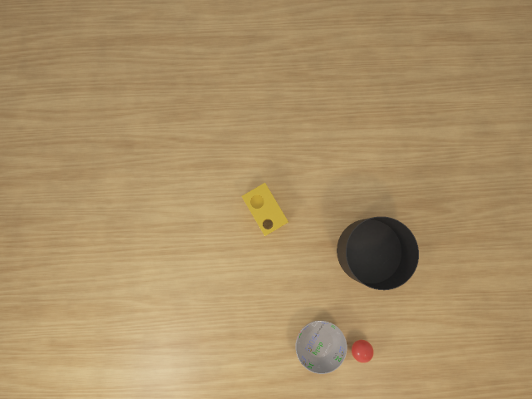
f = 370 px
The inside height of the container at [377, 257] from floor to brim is 8.0cm.
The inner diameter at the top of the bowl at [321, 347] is 9.1cm.
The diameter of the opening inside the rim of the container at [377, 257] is 12.3cm.
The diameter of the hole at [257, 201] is 2.6cm.
